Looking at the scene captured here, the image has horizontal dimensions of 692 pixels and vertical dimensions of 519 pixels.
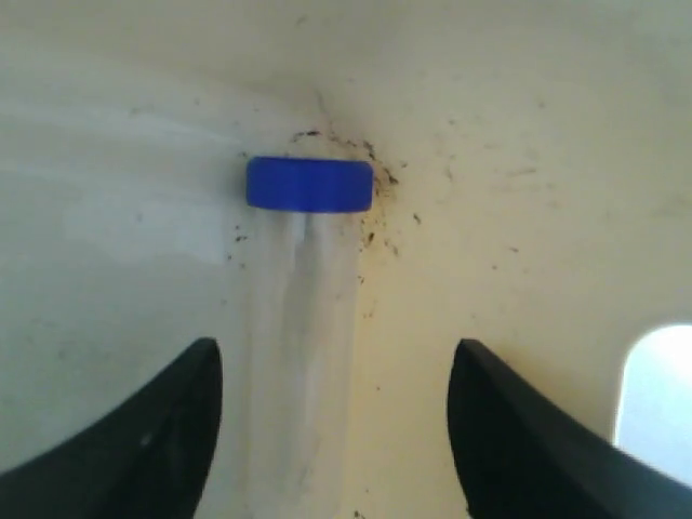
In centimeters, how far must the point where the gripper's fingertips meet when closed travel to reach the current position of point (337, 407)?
2.5

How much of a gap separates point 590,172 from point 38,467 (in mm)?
160

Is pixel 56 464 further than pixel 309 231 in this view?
No

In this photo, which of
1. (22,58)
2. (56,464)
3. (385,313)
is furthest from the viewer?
(385,313)

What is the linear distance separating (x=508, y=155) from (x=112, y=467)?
12.8cm

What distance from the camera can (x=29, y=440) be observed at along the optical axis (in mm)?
116

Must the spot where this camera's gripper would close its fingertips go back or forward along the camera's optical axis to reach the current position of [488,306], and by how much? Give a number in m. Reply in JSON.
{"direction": "forward", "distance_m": 0.039}

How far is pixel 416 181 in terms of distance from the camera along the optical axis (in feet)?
0.479

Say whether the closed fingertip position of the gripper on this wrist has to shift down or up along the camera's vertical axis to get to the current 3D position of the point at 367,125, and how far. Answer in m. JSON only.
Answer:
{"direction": "up", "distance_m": 0.061}

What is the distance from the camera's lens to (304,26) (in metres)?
0.130

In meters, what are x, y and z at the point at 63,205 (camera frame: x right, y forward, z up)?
(-0.058, 0.112, 0.006)

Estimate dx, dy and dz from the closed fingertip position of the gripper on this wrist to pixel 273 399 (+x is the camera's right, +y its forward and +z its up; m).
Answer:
(-0.017, 0.015, -0.009)

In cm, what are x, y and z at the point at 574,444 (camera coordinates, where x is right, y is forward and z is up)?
(3.4, 7.9, -3.1)

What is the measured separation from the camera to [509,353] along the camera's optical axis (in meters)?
0.164

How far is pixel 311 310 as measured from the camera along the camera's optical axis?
0.435 ft

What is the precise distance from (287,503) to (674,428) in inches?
5.46

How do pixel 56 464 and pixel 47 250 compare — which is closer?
pixel 56 464

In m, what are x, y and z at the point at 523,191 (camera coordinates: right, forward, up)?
(0.053, 0.159, 0.013)

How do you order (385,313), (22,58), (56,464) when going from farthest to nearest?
(385,313) → (22,58) → (56,464)

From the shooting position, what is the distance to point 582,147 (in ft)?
0.541

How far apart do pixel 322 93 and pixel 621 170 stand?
0.102 meters

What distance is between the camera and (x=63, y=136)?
0.110 meters

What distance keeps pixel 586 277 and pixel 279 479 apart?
11.1 cm

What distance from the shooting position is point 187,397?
93 millimetres

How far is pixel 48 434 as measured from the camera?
117mm

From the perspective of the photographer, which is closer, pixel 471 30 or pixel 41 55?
pixel 41 55

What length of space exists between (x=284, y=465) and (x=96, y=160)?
0.087 metres
